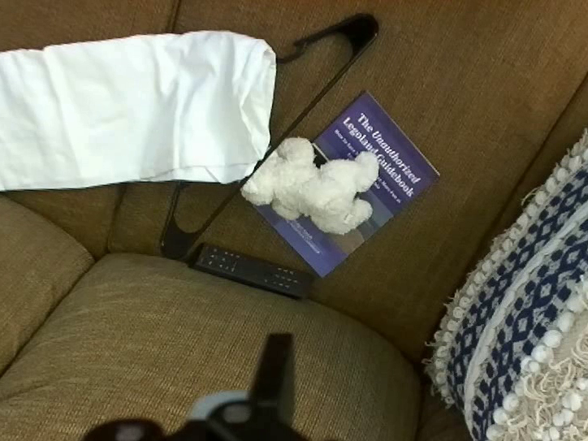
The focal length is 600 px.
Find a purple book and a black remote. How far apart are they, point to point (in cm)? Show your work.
Purple book: pixel (362, 131), depth ~ 82.4 cm
Black remote: pixel (222, 262), depth ~ 91.7 cm
Gap in the image plane ~ 27.7 cm
Depth gap = 91.7 - 82.4 = 9.3 cm
Straight-line distance = sqrt(gap in the image plane**2 + depth gap**2) = sqrt(27.7**2 + 9.3**2) = 29.2 cm
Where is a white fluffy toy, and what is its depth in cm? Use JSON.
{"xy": [312, 192], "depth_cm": 79.8}
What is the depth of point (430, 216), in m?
0.869
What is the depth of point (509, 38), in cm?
77.4
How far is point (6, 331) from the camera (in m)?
0.754
